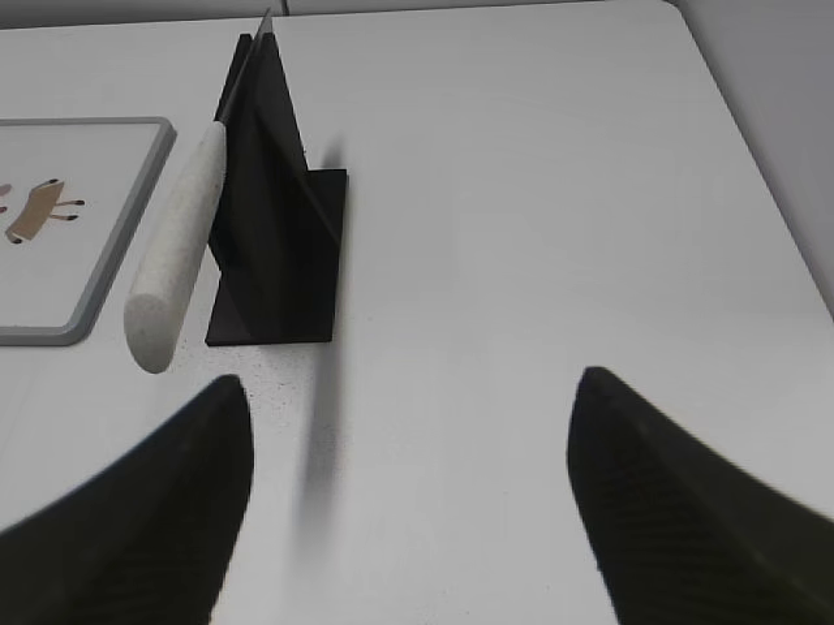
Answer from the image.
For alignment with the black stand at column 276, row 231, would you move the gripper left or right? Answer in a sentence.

With respect to the fingers, the black stand at column 276, row 231 is located on the left.

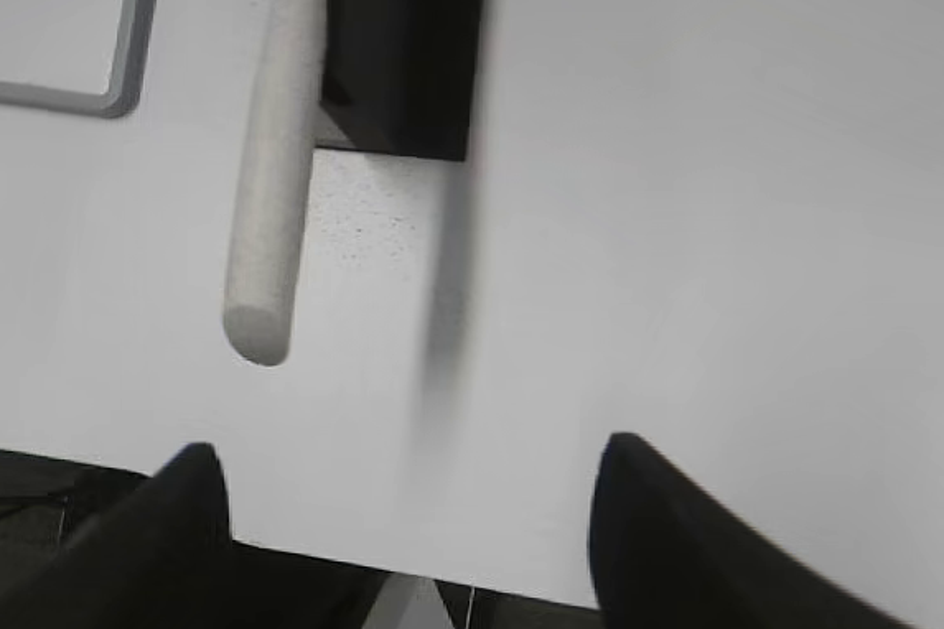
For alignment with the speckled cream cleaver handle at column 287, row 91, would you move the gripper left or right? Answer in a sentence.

With respect to the fingers, the speckled cream cleaver handle at column 287, row 91 is located on the left.

